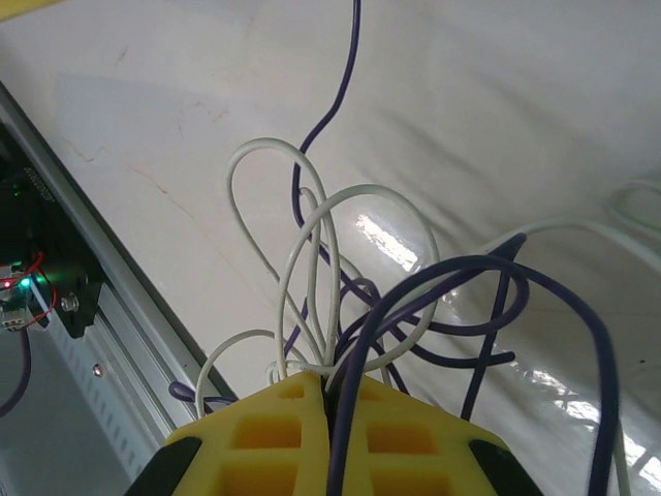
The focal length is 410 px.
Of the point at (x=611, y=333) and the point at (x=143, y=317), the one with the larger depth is the point at (x=143, y=317).
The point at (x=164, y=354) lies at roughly 22.9 centimetres from the camera.
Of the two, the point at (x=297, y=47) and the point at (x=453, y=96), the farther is the point at (x=297, y=47).
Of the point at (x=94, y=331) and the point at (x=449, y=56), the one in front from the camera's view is the point at (x=449, y=56).
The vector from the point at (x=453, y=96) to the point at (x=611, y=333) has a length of 7.1 centimetres.
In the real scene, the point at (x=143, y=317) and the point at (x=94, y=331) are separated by 7.3 centimetres, point to point.
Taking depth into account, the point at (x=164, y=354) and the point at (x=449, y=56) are 20.7 centimetres apart.
